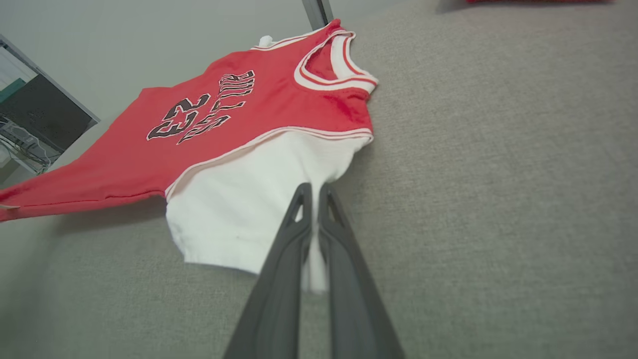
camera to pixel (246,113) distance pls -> 255 mm
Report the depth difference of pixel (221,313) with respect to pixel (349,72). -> -82 mm
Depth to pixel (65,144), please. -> 1742 mm
